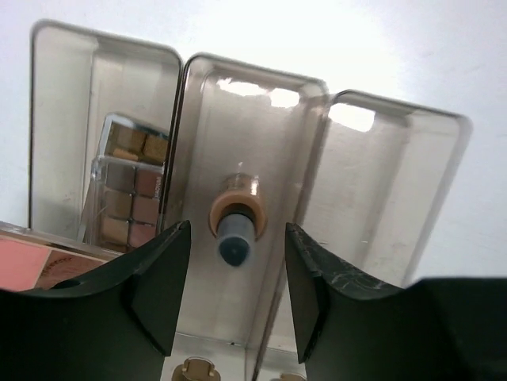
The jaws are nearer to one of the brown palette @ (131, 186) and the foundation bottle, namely the foundation bottle.
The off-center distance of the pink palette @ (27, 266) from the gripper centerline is 12.7 cm left.
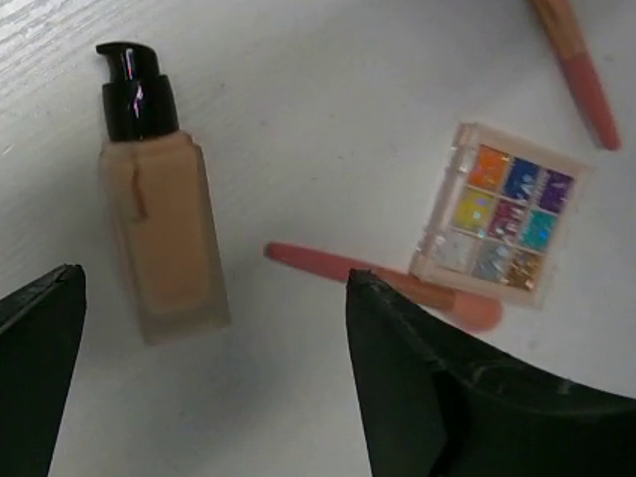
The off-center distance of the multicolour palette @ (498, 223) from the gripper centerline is 12.3 cm right.
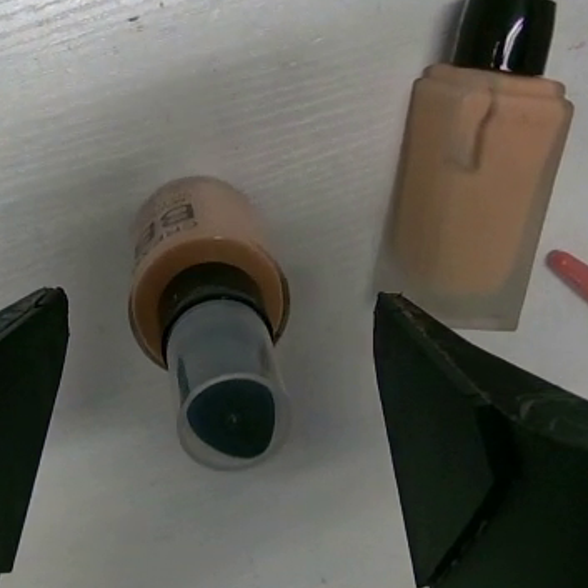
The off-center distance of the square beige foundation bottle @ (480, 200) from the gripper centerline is 6.8 cm right.
